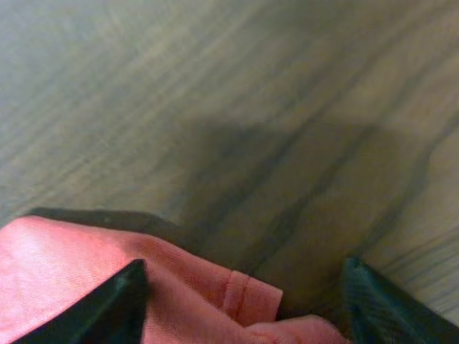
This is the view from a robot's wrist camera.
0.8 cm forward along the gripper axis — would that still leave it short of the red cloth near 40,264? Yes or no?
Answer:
Yes
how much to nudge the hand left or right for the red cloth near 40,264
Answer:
The side-to-side move that centers the gripper on the red cloth near 40,264 is 0.077 m to the left.
